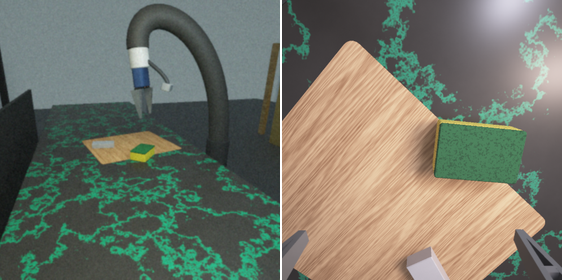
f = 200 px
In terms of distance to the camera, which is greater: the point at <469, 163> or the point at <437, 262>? point at <437, 262>
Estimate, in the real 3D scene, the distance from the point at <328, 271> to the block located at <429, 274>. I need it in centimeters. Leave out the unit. 13.4
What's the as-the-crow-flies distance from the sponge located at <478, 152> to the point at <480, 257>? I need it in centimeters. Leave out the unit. 16.3
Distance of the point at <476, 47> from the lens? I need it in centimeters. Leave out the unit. 20.7
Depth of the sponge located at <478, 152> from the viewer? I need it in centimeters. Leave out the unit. 19.9
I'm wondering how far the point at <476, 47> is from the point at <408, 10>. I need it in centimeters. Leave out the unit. 7.9
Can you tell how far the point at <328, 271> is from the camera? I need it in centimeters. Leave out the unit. 26.9
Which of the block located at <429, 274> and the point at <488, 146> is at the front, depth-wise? point at <488, 146>
